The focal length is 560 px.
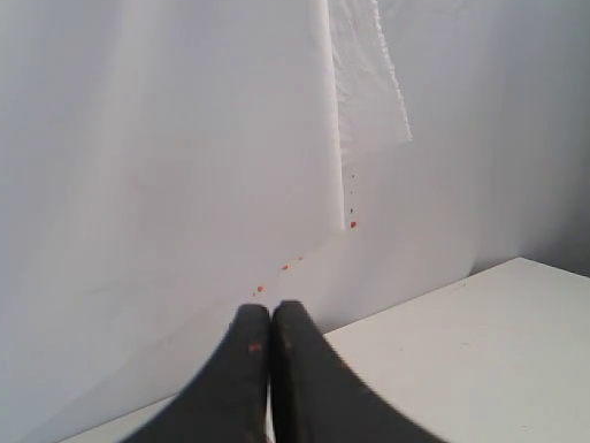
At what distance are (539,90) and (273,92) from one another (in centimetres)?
46.1

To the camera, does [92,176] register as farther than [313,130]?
No

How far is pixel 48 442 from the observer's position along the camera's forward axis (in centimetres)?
57.1

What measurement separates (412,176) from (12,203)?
489mm

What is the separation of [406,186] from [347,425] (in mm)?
707

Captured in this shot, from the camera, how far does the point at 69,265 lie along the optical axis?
1.751 feet

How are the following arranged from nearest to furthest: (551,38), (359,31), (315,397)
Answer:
(315,397)
(359,31)
(551,38)

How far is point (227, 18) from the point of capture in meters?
0.56

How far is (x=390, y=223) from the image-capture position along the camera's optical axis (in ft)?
2.50

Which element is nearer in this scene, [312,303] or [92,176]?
[92,176]

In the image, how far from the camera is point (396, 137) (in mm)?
727

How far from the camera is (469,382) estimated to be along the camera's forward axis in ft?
2.06

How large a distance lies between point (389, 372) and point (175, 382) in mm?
243

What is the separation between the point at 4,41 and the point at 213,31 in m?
0.19

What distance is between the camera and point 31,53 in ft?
1.53

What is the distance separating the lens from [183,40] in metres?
0.54

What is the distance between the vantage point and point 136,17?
19.89 inches

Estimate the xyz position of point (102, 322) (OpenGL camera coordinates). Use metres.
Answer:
(-0.195, -0.103, -0.570)

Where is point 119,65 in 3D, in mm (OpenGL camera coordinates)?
(-160, 142, -508)

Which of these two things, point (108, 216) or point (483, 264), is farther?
point (483, 264)

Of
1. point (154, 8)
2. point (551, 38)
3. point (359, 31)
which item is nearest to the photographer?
point (154, 8)

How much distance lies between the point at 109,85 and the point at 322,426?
0.49 metres

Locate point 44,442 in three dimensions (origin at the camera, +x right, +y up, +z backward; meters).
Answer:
(-0.254, -0.223, -0.568)
